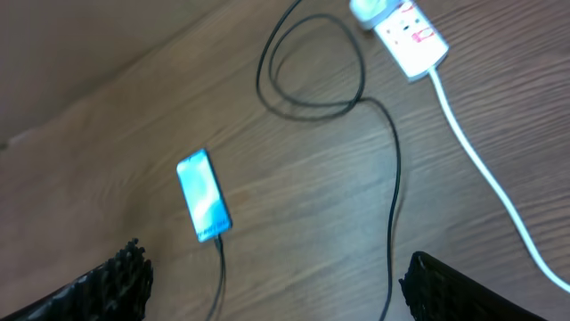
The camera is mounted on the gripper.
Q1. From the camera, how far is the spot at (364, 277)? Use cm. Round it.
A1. Close to 42 centimetres.

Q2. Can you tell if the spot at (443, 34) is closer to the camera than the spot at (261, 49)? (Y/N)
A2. Y

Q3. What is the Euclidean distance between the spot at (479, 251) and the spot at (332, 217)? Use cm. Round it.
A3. I'd say 20 centimetres.

